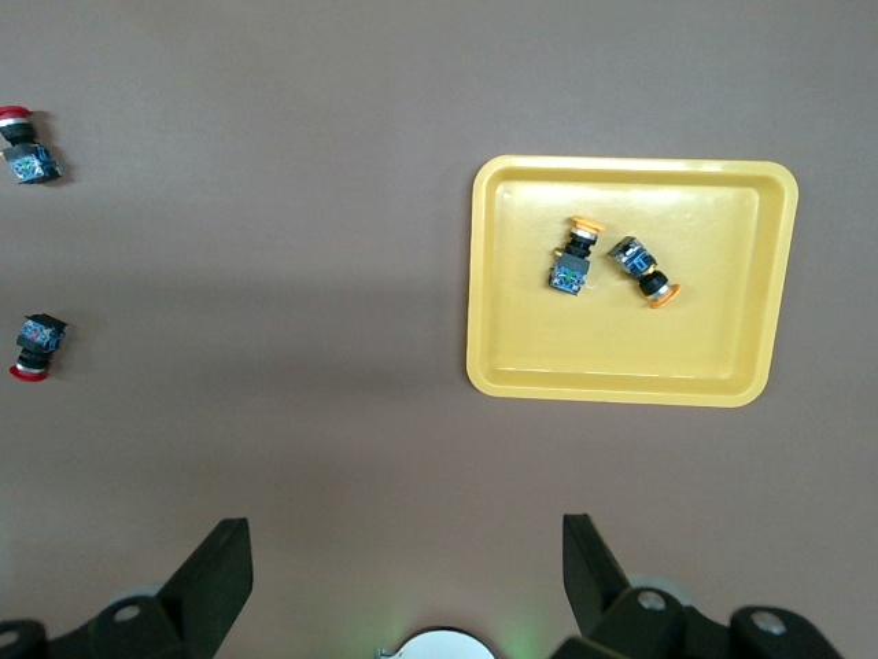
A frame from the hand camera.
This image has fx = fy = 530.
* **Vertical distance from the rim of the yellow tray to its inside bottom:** 2.2cm
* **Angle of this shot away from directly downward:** 14 degrees
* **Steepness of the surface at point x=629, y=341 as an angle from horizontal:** 1 degree
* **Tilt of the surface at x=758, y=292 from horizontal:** 50 degrees
